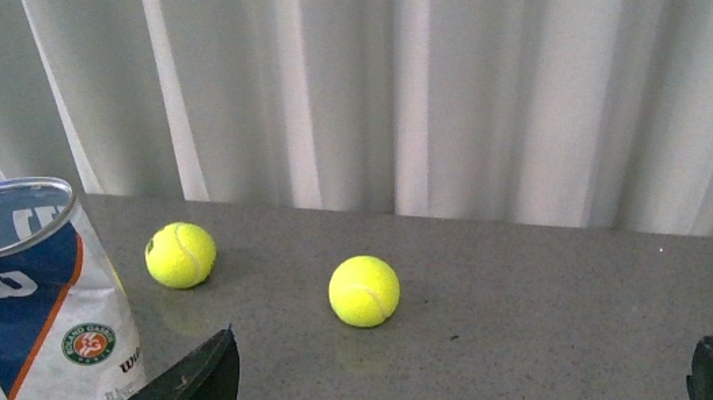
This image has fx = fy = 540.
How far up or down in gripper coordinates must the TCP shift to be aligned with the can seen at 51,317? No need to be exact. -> Go 0.12 m down.
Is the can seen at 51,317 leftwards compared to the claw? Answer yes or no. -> yes
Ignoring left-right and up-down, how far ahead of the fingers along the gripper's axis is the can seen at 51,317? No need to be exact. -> Close to 0.15 m.
